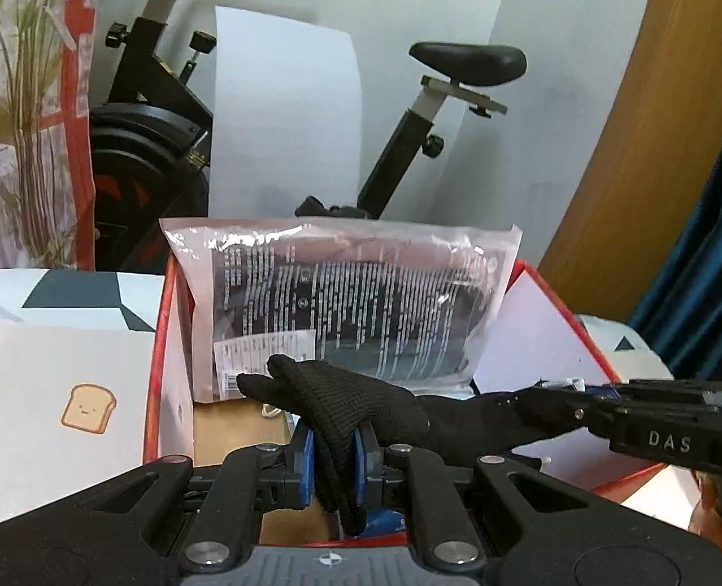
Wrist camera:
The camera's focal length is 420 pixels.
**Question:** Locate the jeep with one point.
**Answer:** Jeep not found.

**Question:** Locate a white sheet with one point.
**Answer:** <284, 117>

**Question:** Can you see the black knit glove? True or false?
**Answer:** True.

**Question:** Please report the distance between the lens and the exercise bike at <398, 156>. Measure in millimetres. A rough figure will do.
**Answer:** About 803 millimeters.

